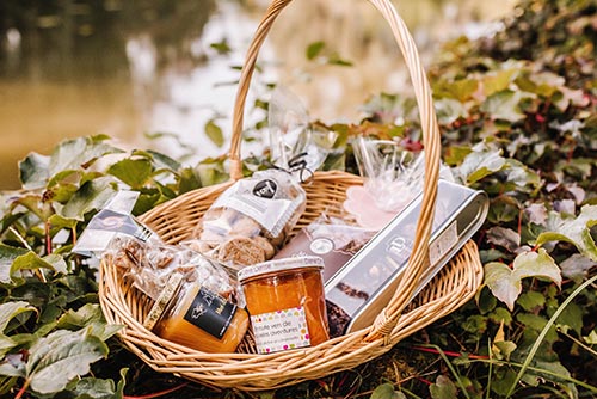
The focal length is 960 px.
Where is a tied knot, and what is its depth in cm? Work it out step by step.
Position in the image: (296, 167)
Endpoints: (265, 161), (312, 171)
Size in pixels = √((312 - 265)² + (171 - 161)²) = 48 px
Real size ≈ 5.6 cm
Distance = focal length × real size / size in pixels = 960 × 5.6 / 48 = 112.0 cm
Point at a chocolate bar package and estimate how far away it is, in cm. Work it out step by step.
Position in the image: (395, 252)
Endpoints: (328, 317), (482, 191)
Size in pixels = √((482 - 328)² + (317 - 191)²) = 199 px
Real size ≈ 19.8 cm
Distance = focal length × real size / size in pixels = 960 × 19.8 / 199 = 95.5 cm
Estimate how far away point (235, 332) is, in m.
0.898
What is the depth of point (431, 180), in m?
0.850
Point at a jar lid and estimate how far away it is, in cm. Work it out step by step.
Position in the image: (279, 266)
Endpoints: (239, 272), (322, 259)
Size in pixels = √((322 - 239)² + (272 - 259)²) = 84 px
Real size ≈ 7.7 cm
Distance = focal length × real size / size in pixels = 960 × 7.7 / 84 = 88.0 cm
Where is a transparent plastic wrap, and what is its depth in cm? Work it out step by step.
Position in the image: (264, 192)
Endpoints: (223, 262), (307, 116)
Size in pixels = √((307 - 223)² + (262 - 116)²) = 168 px
Real size ≈ 18.5 cm
Distance = focal length × real size / size in pixels = 960 × 18.5 / 168 = 105.7 cm
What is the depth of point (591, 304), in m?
1.021
